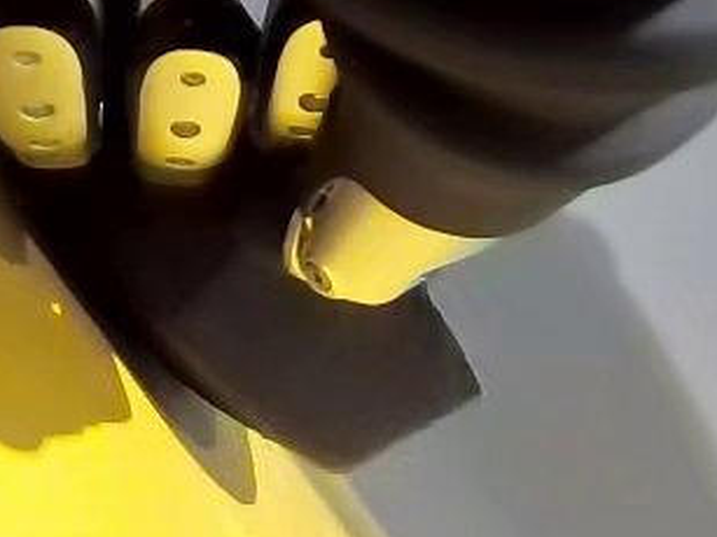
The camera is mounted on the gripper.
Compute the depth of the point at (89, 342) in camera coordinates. Roughly 100 millimeters from the viewpoint.
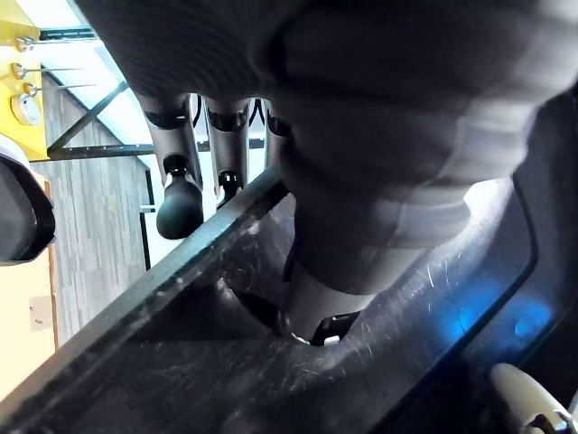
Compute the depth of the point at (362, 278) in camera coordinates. Roughly 72 millimeters from the viewpoint.
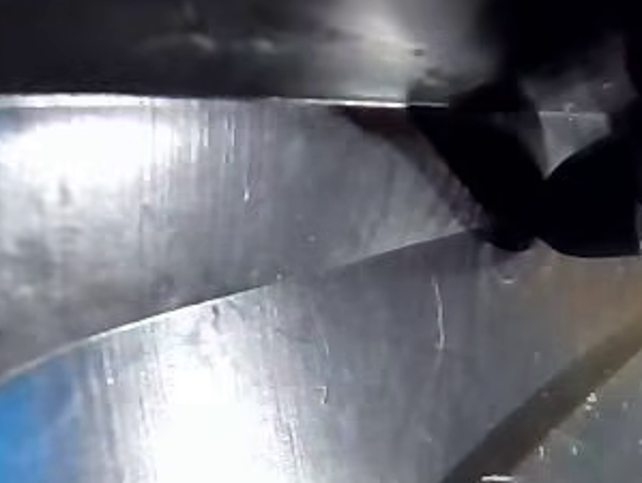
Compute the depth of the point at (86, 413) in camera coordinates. Roughly 91 millimeters from the viewpoint.
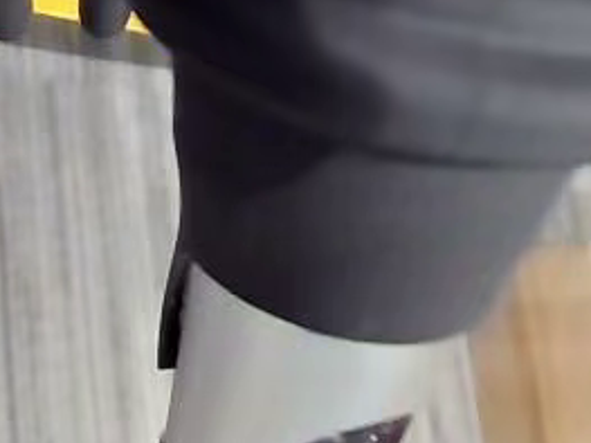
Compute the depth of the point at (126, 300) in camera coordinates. Roughly 752 millimeters from the viewpoint.
